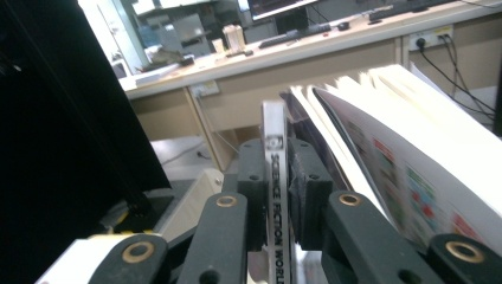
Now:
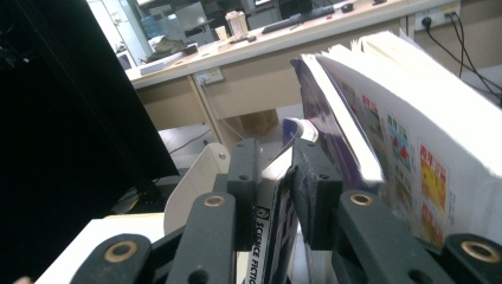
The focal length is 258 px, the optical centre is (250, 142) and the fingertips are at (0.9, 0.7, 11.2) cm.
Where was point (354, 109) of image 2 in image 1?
[361, 148]
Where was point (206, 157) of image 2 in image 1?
[202, 183]
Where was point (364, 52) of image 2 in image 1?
[376, 88]
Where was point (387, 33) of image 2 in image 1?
[398, 68]
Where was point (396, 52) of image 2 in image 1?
[411, 92]
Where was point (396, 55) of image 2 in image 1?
[412, 94]
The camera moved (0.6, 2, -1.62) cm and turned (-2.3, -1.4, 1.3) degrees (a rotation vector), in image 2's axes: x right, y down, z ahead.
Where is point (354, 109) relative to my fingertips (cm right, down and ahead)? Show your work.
Same point in image 1: (361, 148)
Lens distortion: small
With the camera's turn undone = (361, 148) rotated by (2.3, 1.4, -1.3) degrees = (369, 135)
Shift in y = 135 - 109 = 26 px
Pixels from centre = 135 - 142 = -7 px
Depth = (focal length * move down - pixels from centre * move ahead) / shift = (258 * 2 - (-7) * (-1.62)) / 26 = (516 - 11.34) / 26 = 504.66 / 26 = 19.4 cm
Right of the camera = (x - centre x) * depth / focal length = (354 - 250) * 19.4 / 258 = 7.8 cm
Down from the camera = (y - centre y) * depth / focal length = (109 - 142) * 19.4 / 258 = -2.5 cm
Offset = (right, down, depth) - fingertips = (7.8, -2.5, 19.4) - (0.9, 0.7, 11.2) = (6.9, -3.2, 8.2) cm
Between the fingers? no
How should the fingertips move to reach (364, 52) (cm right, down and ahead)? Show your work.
Same point in image 1: (376, 88)
Lens distortion: small
With the camera's turn undone = (376, 88) rotated by (2.3, 1.4, -1.3) degrees = (384, 73)
Shift in y = 73 - 52 = 21 px
Pixels from centre = 73 - 142 = -69 px
Depth = (focal length * move down - pixels from centre * move ahead) / shift = (258 * 2 - (-69) * (-1.62)) / 21 = (516 - 111.78) / 21 = 404.22 / 21 = 19.2 cm
Right of the camera = (x - centre x) * depth / focal length = (364 - 250) * 19.2 / 258 = 8.5 cm
Down from the camera = (y - centre y) * depth / focal length = (52 - 142) * 19.2 / 258 = -6.7 cm
Offset = (right, down, depth) - fingertips = (8.5, -6.7, 19.2) - (0.9, 0.7, 11.2) = (7.6, -7.4, 8.0) cm
Between the fingers? no
